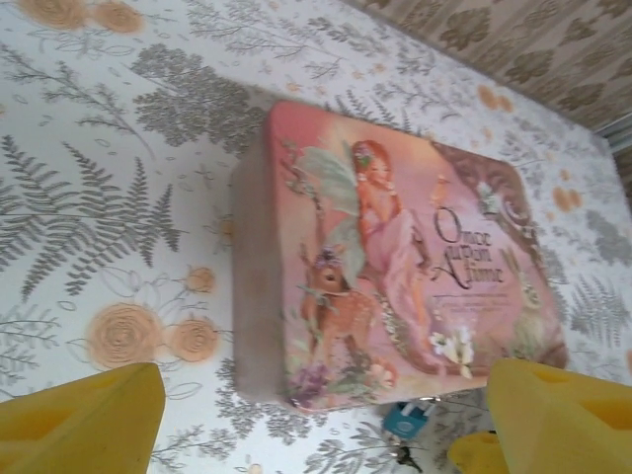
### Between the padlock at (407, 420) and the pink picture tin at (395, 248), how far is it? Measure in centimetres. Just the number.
12.7

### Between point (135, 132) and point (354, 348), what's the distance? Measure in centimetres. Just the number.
21.0

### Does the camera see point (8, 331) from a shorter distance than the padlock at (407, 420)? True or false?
true

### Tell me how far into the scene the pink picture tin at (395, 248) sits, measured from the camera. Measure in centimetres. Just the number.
24.2

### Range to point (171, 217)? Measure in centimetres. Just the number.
26.4

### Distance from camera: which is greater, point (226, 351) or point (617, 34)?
point (617, 34)

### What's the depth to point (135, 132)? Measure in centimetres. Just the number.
27.0

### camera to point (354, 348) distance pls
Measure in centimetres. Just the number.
20.5

